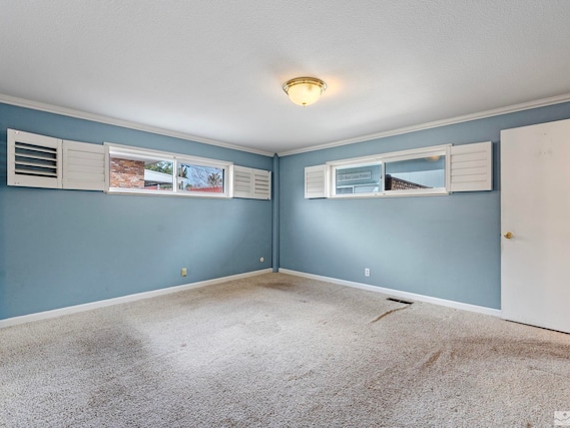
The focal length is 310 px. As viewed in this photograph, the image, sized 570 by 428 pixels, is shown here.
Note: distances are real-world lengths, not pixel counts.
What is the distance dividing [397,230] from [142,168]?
146 inches

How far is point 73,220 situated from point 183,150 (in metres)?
1.75

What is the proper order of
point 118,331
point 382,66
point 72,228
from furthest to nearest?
point 72,228 → point 118,331 → point 382,66

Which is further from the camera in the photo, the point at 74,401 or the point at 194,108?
the point at 194,108

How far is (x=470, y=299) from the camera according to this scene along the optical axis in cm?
367

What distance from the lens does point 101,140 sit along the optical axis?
389 cm

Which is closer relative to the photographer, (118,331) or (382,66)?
(382,66)

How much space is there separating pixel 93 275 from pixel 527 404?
431cm

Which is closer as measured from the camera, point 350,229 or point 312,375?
point 312,375

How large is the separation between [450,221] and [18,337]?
4809mm

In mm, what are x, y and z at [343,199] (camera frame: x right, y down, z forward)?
(960, -231, 5003)

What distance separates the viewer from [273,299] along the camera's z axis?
4191 mm

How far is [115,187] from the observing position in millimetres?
4073

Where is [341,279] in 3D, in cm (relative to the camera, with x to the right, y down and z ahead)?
(93, 107, 502)

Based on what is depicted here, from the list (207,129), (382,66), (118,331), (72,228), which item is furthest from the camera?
(207,129)

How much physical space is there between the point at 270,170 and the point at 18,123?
3.71 meters

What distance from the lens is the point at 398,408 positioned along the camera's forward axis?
1838 millimetres

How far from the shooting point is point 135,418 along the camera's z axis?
5.83 ft

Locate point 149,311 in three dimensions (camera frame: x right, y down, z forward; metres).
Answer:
(-1.60, 1.15, 3.70)

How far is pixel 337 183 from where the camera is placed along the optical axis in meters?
5.23

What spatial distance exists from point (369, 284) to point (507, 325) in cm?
183

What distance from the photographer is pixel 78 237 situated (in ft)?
12.1

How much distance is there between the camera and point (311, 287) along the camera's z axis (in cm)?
481
